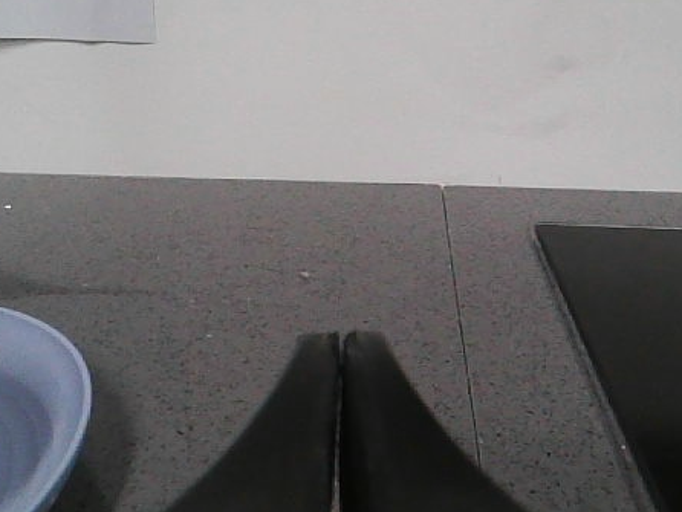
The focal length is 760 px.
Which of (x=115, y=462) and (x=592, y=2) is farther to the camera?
(x=592, y=2)

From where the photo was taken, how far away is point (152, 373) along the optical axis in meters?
0.35

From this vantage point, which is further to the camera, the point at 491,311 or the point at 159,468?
the point at 491,311

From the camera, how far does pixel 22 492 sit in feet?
0.87

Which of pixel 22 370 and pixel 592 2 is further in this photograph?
pixel 592 2

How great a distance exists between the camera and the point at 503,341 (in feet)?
1.26

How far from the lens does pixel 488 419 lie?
0.32 m

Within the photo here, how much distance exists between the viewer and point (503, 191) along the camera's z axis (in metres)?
0.62

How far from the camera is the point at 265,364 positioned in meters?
0.36

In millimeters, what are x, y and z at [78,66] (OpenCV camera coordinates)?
(-219, -159, 628)

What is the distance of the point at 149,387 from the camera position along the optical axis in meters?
0.35

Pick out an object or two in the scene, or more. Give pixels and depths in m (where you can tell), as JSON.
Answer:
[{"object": "plate", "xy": [16, 443], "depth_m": 0.298}, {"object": "black gas hob", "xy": [681, 362]}]

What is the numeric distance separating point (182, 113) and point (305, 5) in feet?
0.46

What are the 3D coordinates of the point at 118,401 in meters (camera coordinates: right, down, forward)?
(-0.097, 0.063, 0.338)

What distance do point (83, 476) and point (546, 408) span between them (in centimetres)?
19.1

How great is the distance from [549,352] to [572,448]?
0.241 ft

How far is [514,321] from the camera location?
0.41 meters

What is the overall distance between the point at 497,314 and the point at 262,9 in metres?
0.32
